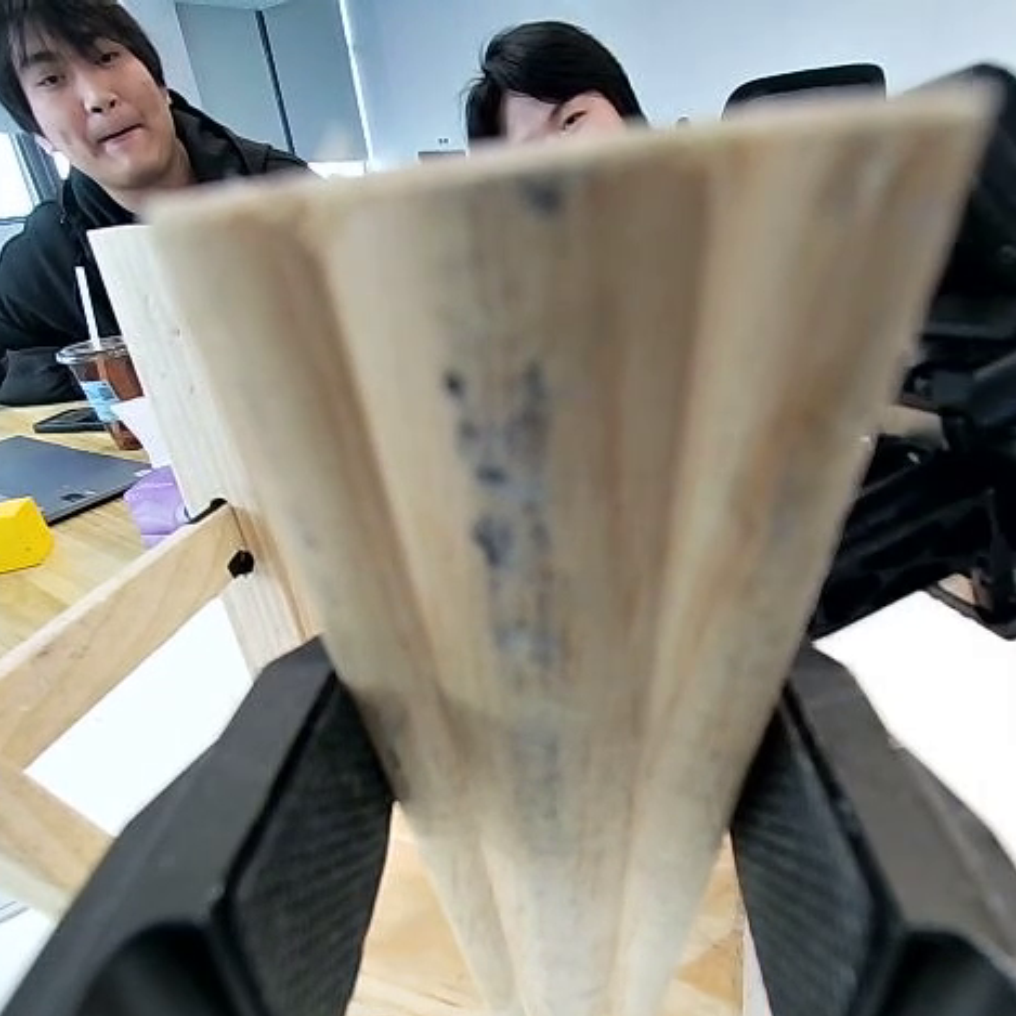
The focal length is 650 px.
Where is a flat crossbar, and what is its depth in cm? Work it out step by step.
Pixel: (89, 627)
Endpoints: (78, 600), (136, 667)
Size in the image = √((136 − 78)² + (667 − 600)²) = 89 px
True size ≈ 2.3 cm
Distance from the camera = focal length × true size ÷ size in the image = 650 × 2.3 ÷ 89 = 16.8 cm
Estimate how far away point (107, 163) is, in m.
0.831
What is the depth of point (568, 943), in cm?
9.4
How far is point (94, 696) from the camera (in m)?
0.169
